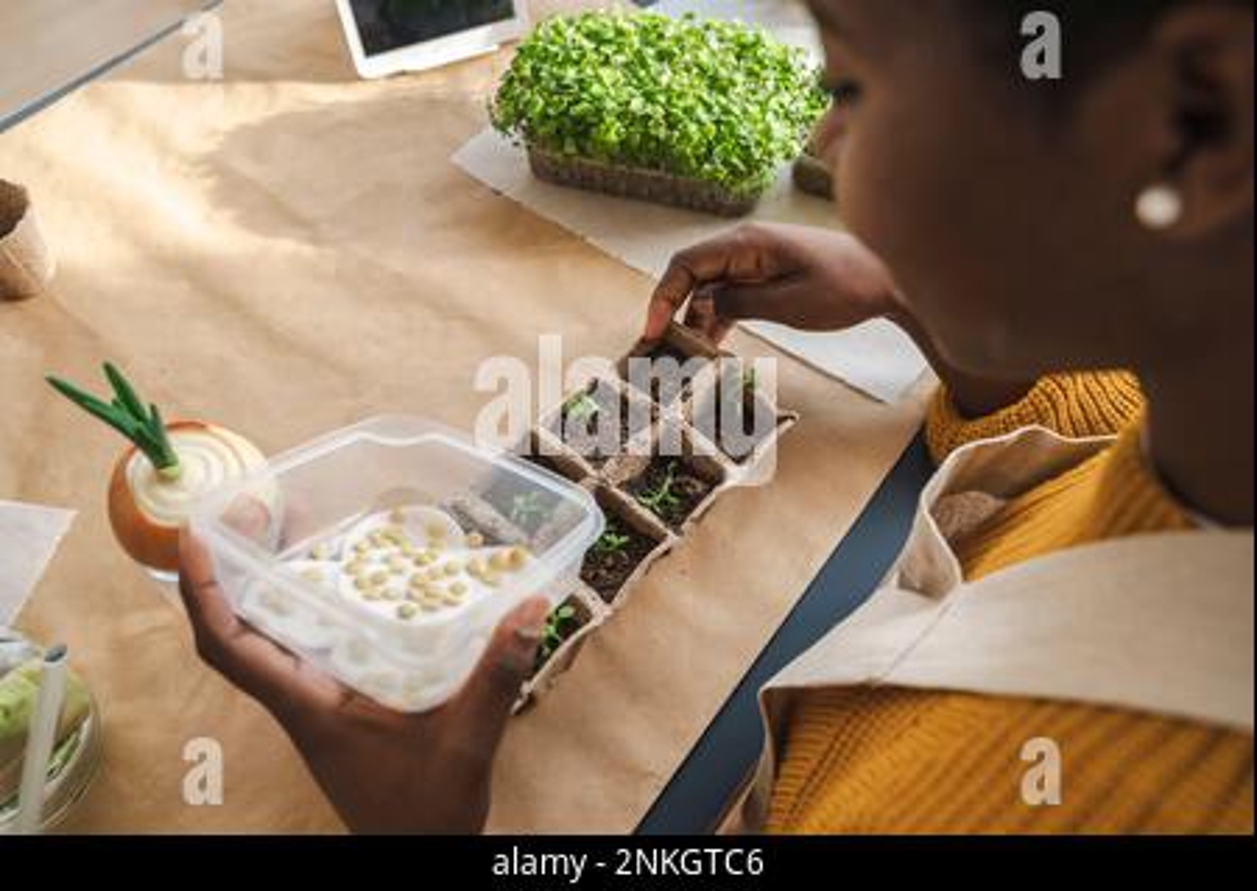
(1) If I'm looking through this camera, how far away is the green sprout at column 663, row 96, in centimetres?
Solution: around 81.3 centimetres
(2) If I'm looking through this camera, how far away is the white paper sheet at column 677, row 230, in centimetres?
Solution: around 84.4 centimetres
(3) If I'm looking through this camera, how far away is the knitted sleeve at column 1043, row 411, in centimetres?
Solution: around 66.2 centimetres
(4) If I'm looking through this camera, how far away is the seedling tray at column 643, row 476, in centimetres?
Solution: around 71.2 centimetres
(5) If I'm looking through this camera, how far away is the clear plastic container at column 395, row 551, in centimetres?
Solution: around 60.5 centimetres
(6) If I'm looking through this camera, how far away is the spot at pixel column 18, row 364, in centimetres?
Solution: around 77.5 centimetres
